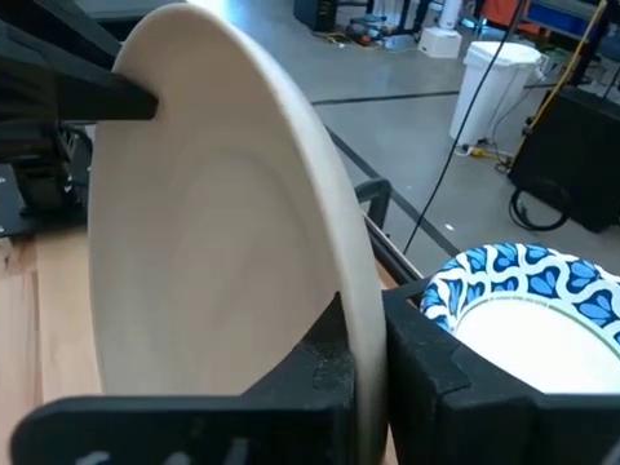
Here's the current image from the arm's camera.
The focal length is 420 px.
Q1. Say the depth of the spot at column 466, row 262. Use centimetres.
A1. approximately 28.2 centimetres

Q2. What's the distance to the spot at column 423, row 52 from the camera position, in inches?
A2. approximately 164.5 inches

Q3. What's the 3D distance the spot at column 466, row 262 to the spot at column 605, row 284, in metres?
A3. approximately 0.103 metres

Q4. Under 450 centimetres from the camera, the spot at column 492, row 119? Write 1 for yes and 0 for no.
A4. 1

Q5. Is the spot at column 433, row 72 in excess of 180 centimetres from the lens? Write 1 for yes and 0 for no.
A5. 1

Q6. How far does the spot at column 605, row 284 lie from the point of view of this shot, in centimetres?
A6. approximately 28.6 centimetres

